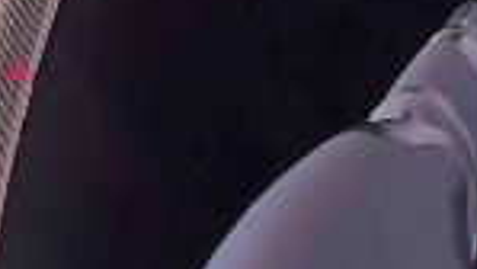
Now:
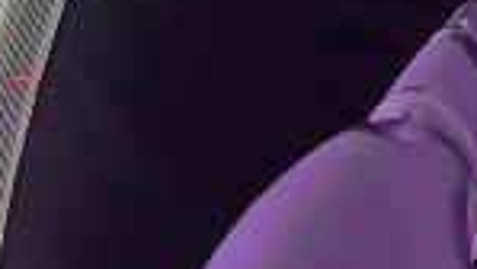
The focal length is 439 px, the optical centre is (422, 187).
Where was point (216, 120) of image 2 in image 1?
[211, 113]
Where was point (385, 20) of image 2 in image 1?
[380, 17]
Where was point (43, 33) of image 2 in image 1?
[39, 25]
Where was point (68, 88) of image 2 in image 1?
[65, 80]
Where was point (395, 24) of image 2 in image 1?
[389, 20]
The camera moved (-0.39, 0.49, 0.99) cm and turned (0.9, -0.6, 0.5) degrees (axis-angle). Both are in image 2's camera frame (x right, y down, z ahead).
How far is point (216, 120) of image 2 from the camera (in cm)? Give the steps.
Same point in image 1: (211, 113)
Lens distortion: too large to triangulate
Depth ~ 72.5 cm
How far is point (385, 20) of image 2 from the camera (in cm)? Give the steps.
Same point in image 1: (380, 17)
Lens distortion: too large to triangulate
Depth ~ 66.8 cm
